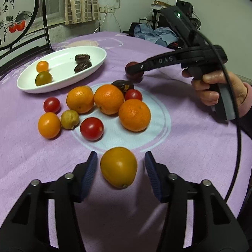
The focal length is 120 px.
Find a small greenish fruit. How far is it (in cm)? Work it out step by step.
Location: (70, 119)
Edge pixels: (68, 109), (71, 129)
Size in pixels = sqrt((71 - 68)^2 + (129 - 109)^2) = 20 px
Actual size ≈ 2.7 cm
Distance = focal length * actual size / size in pixels = 120 * 2.7 / 20 = 16.2 cm
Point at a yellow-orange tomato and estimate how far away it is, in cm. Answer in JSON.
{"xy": [118, 167], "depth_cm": 10.2}
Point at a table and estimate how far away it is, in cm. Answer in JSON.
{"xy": [188, 145], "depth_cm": 14.9}
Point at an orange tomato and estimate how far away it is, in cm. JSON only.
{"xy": [49, 125], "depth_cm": 13.7}
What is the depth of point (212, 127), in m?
0.168
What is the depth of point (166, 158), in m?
0.138
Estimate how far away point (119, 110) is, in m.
0.156
